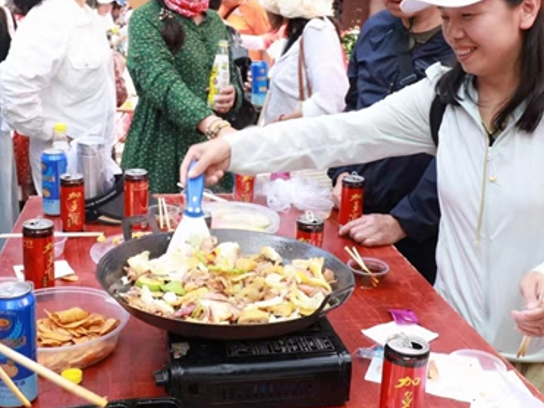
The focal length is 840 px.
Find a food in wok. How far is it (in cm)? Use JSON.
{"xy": [228, 285], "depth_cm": 125.1}
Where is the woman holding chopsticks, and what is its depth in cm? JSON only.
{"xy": [499, 175], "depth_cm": 144.4}
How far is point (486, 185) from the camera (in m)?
1.462
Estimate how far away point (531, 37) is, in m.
1.422
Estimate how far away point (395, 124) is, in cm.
167.2
